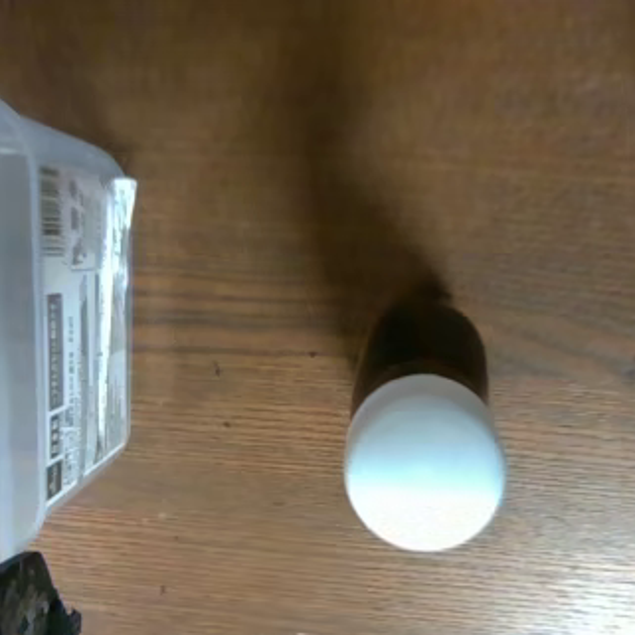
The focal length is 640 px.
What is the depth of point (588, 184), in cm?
21.1
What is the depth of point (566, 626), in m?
0.24
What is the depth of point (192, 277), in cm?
22.4
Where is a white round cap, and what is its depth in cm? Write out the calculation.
Pixel: (428, 467)
Opposite edges: (426, 374), (426, 550)
Size in the image = 550 - 374 = 176 px
Physical size ≈ 3.2 cm
Distance = focal length × physical size / size in the image = 640 × 3.2 / 176 = 11.6 cm
